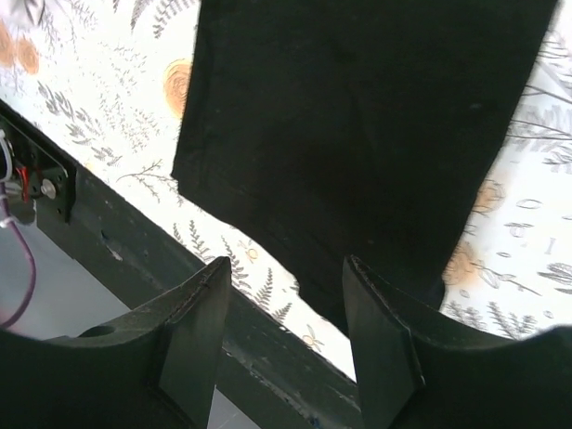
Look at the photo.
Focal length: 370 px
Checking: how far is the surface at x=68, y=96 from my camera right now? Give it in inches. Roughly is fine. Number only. 12
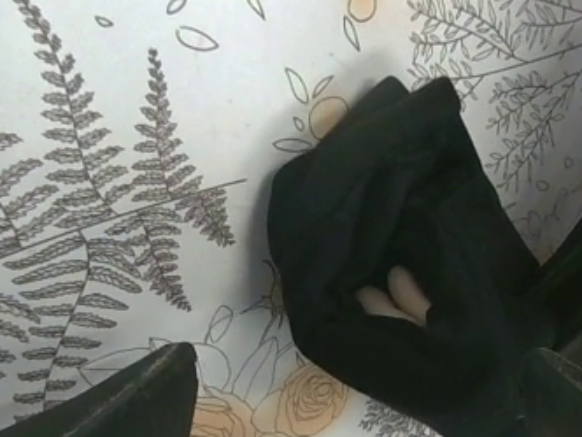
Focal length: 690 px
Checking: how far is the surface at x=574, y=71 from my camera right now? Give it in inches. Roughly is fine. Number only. 9
